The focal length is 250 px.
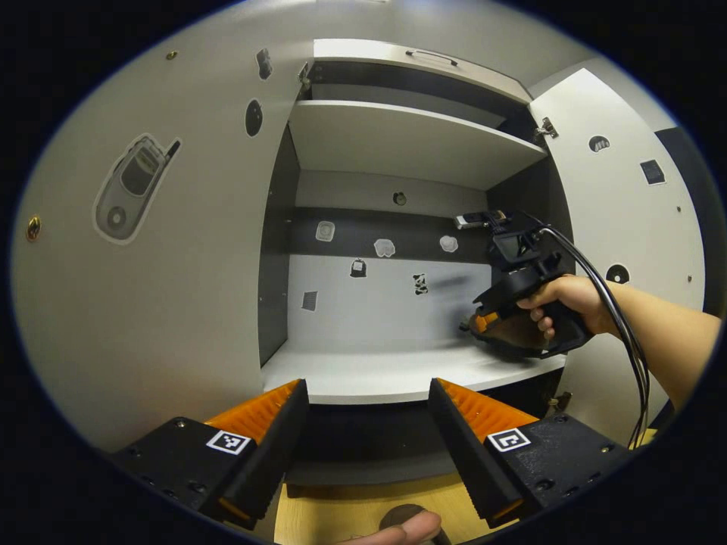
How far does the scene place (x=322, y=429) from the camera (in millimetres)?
362

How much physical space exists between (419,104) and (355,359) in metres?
0.625

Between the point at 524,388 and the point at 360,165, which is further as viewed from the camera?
the point at 360,165

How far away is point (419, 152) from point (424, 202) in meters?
0.147

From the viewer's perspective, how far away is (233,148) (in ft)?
0.441

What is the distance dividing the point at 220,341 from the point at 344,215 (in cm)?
41.9

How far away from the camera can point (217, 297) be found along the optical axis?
145mm

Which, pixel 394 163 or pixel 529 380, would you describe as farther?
pixel 394 163

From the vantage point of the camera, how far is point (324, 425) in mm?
379

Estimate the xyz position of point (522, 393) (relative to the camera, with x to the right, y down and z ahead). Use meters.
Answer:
(0.311, 0.269, 0.341)

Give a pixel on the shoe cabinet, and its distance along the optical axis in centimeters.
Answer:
[413,144], 39.4 centimeters

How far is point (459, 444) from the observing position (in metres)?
0.079

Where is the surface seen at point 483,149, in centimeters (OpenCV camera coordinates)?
(23.1, -27.2, 37.0)

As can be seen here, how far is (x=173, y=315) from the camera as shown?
9.3 cm

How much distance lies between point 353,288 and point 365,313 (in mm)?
68

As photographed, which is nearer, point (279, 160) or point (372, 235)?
point (279, 160)

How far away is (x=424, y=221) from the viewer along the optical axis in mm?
532

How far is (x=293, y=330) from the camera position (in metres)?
0.496
